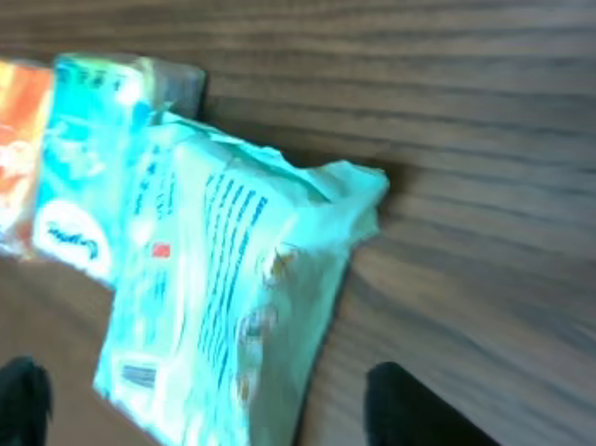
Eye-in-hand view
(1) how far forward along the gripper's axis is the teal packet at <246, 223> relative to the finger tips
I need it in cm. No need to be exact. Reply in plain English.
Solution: The gripper's remaining advance to be level with the teal packet at <246, 223> is 4 cm.
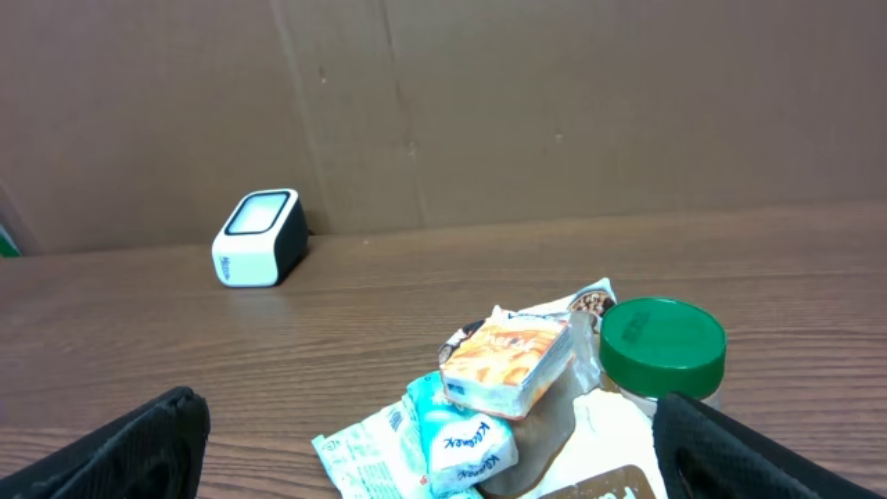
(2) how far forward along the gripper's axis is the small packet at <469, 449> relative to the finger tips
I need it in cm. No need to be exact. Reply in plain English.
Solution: The gripper's remaining advance to be level with the small packet at <469, 449> is 10 cm.
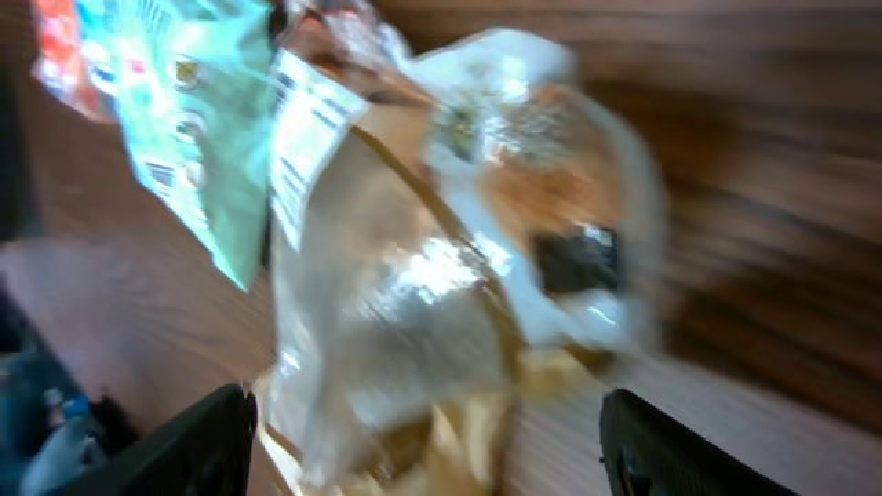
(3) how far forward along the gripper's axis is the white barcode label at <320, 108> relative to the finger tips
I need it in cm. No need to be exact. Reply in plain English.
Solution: The gripper's remaining advance to be level with the white barcode label at <320, 108> is 5 cm.
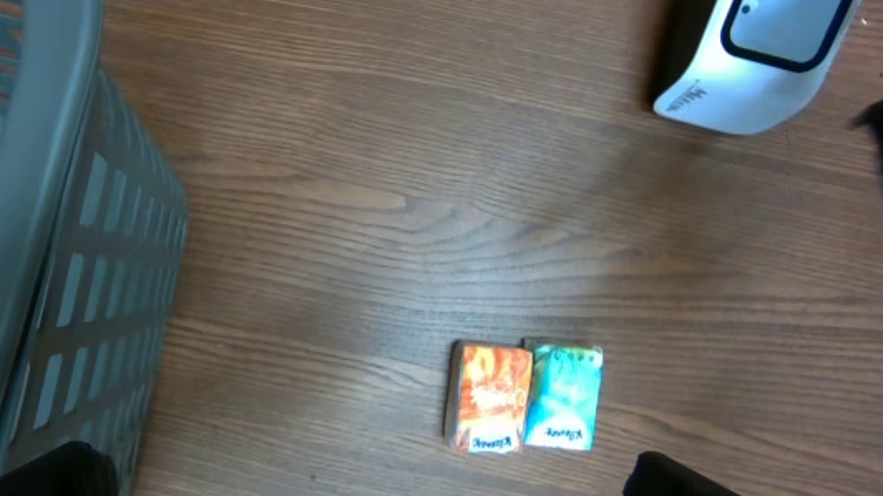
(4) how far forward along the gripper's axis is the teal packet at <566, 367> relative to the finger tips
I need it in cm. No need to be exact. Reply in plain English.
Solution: The gripper's remaining advance to be level with the teal packet at <566, 367> is 24 cm.
